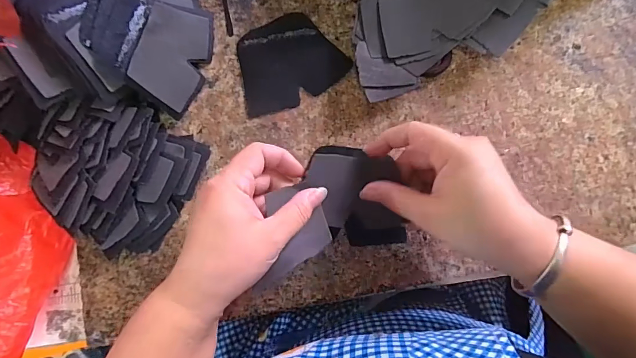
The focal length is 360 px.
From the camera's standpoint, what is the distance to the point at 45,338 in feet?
1.13

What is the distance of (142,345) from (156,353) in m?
0.01

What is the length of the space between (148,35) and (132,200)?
0.445 feet

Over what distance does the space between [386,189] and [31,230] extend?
0.30 m

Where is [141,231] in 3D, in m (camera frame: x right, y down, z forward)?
(-0.151, 0.045, 0.313)

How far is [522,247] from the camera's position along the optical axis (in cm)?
22.3

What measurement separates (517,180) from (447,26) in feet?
0.48

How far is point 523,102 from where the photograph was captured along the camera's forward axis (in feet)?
1.05

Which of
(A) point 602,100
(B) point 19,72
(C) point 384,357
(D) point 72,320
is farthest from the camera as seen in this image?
(D) point 72,320

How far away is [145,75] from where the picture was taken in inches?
11.86

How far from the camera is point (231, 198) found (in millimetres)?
238

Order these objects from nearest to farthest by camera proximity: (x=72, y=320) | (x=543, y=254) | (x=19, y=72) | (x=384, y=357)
(x=384, y=357)
(x=543, y=254)
(x=19, y=72)
(x=72, y=320)

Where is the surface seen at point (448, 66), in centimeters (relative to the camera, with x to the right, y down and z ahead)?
(11.6, -10.1, 32.3)

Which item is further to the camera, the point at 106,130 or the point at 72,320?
the point at 72,320

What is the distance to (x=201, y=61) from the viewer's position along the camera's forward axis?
332mm

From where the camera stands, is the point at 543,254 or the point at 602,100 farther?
the point at 602,100

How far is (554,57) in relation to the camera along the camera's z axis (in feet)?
1.06

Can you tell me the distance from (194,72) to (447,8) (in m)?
0.23

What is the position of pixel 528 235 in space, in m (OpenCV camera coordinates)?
(0.130, 0.035, 0.223)

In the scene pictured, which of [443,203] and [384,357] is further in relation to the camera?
[443,203]

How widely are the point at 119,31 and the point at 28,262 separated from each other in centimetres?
20.4

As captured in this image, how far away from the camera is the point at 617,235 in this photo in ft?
0.99

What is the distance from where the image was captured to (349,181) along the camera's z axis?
0.29 metres
